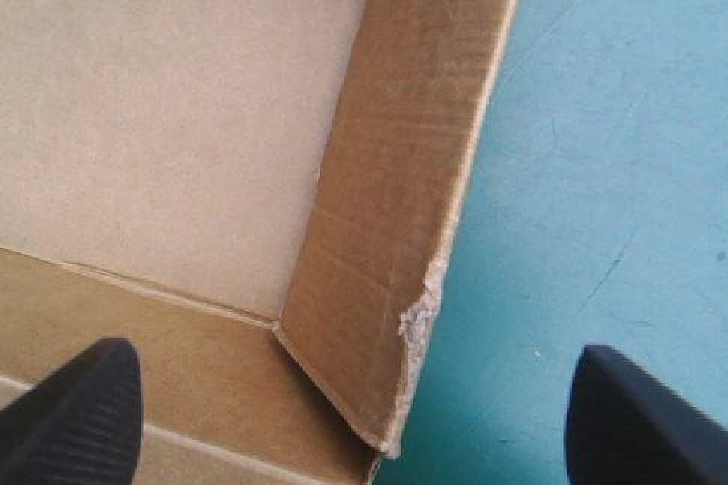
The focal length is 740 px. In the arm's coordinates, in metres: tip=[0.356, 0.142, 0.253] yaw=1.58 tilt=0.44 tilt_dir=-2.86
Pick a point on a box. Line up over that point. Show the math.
Box: pixel (176, 107)
Going straight down, the gripper lands at: (384, 340)
Gap right in the picture ≈ -0.092 m
Gap up in the picture ≈ 0.078 m
Picture right, in the arm's axes = (cos(yaw), sin(yaw)) = (cos(1.58), sin(1.58)) = (-0.009, 1.000)
Picture up, in the arm's axes = (-sin(yaw), cos(yaw)) = (-1.000, -0.009)
Move = gap right * picture right + gap up * picture up = -0.092 * (-0.009, 1.000) + 0.078 * (-1.000, -0.009) = (-0.077, -0.093) m
Goal = tip + move = (0.356, 0.142) + (-0.077, -0.093) = (0.279, 0.049) m
Length of the move = sqrt((-0.077)^2 + (-0.093)^2) = 0.121 m
Lined up to begin with (within 0.02 m)? 0.121 >= 0.02, so no
